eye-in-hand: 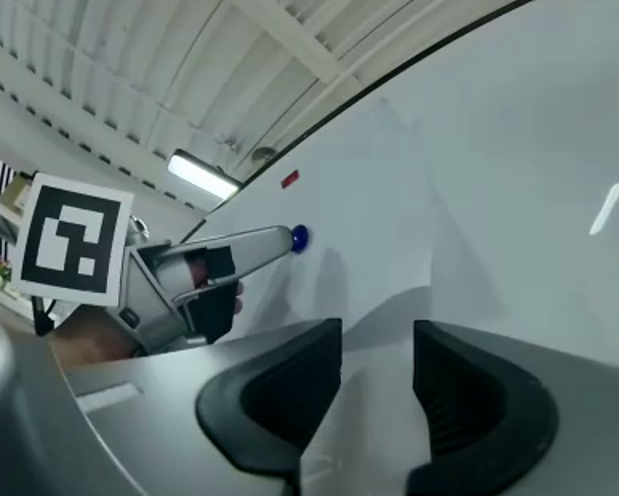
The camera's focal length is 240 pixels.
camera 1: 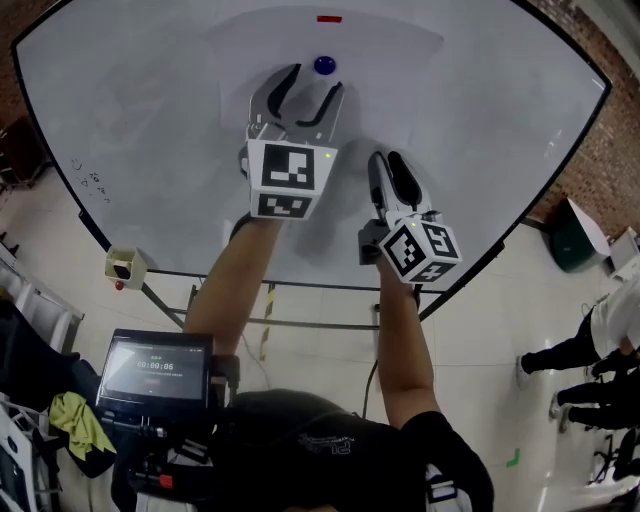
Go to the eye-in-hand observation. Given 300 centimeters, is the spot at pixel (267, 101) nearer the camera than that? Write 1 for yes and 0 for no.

1

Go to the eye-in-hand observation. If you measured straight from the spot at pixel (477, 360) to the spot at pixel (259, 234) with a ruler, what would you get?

17.3 centimeters

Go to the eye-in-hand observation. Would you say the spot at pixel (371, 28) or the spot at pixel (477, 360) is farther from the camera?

The spot at pixel (371, 28)

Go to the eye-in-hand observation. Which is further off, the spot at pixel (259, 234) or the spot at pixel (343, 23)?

The spot at pixel (343, 23)

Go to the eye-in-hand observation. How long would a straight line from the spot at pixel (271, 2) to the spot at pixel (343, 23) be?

42.4 centimeters

